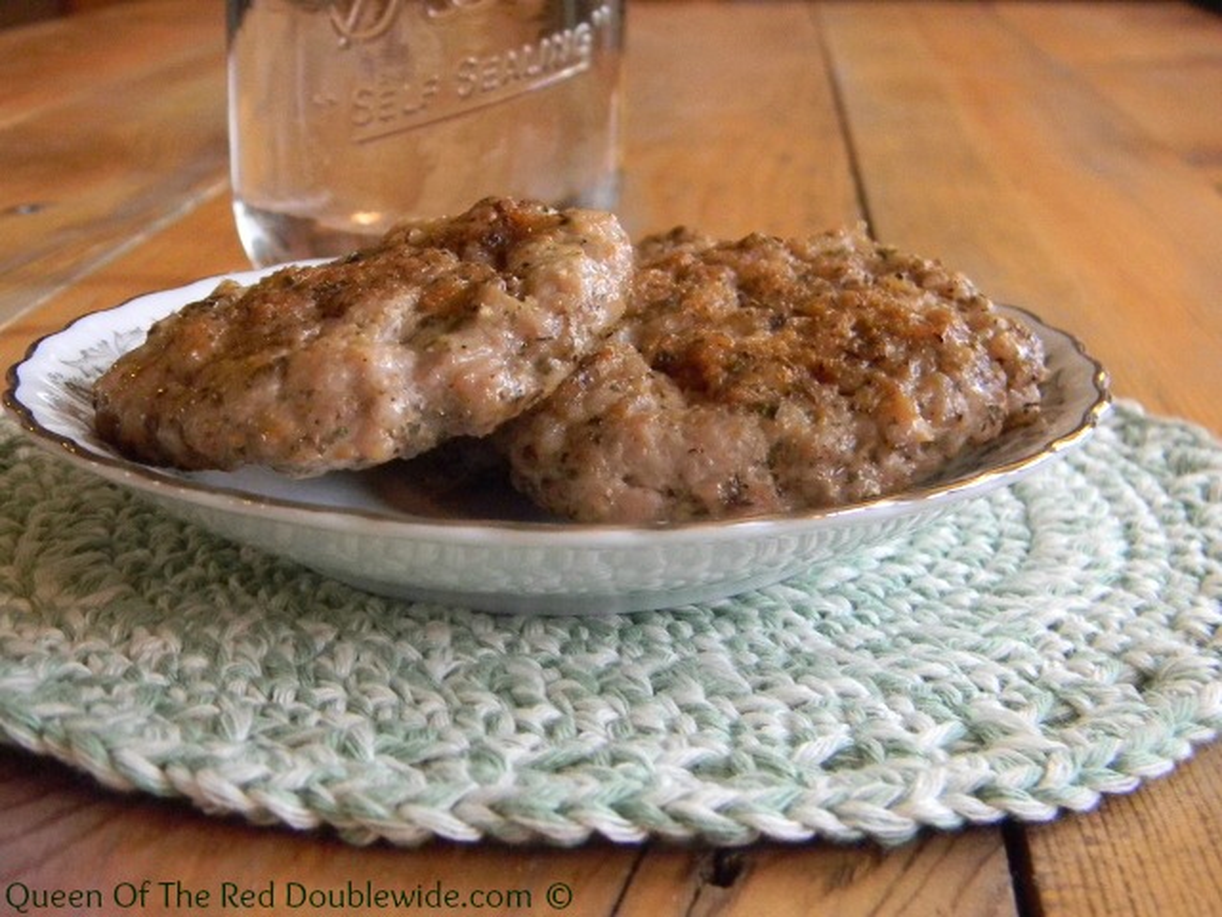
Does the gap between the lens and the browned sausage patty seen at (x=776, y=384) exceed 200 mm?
yes
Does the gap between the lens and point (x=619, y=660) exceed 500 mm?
no
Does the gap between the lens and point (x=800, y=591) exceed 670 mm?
no
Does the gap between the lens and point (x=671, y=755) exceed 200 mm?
yes
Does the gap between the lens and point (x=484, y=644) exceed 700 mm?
no
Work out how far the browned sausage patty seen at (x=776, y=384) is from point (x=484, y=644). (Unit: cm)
5.6 cm
